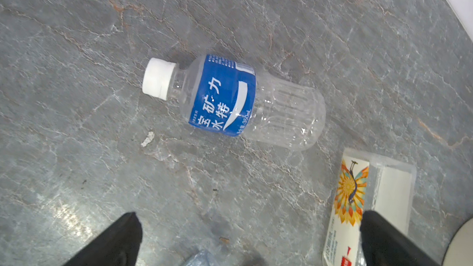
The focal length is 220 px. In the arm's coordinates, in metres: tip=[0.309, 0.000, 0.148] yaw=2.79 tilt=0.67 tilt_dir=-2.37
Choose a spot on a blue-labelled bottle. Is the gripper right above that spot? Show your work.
Blue-labelled bottle: pixel (233, 100)
Where the gripper would land: (197, 171)
Error right in the picture ≈ 0.019 m
Error up in the picture ≈ 0.061 m
Picture right, in the arm's axes = (cos(yaw), sin(yaw)) = (cos(2.79), sin(2.79)) = (-0.939, 0.344)
Picture up, in the arm's axes = (-sin(yaw), cos(yaw)) = (-0.344, -0.939)
Move = error right × picture right + error up × picture up = 0.019 × (-0.939, 0.344) + 0.061 × (-0.344, -0.939) = (-0.039, -0.051) m
Goal = tip + move = (0.309, 0.000) + (-0.039, -0.051) = (0.270, -0.051) m
Length of the move = √((-0.039)² + (-0.051)²) = 0.064 m
Lined up (within 0.02 m)? 0.064 ≥ 0.02, so no
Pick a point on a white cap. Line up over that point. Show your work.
White cap: pixel (159, 72)
Where the gripper would land: (197, 171)
Error right in the picture ≈ -0.039 m
Error up in the picture ≈ 0.084 m
Picture right, in the arm's axes = (cos(yaw), sin(yaw)) = (cos(2.79), sin(2.79)) = (-0.939, 0.344)
Picture up, in the arm's axes = (-sin(yaw), cos(yaw)) = (-0.344, -0.939)
Move = error right × picture right + error up × picture up = -0.039 × (-0.939, 0.344) + 0.084 × (-0.344, -0.939) = (0.008, -0.092) m
Goal = tip + move = (0.309, 0.000) + (0.008, -0.092) = (0.317, -0.092) m
Length of the move = √(0.008² + (-0.092)²) = 0.092 m
Lined up already (within 0.02 m)? 0.092 ≥ 0.02, so no
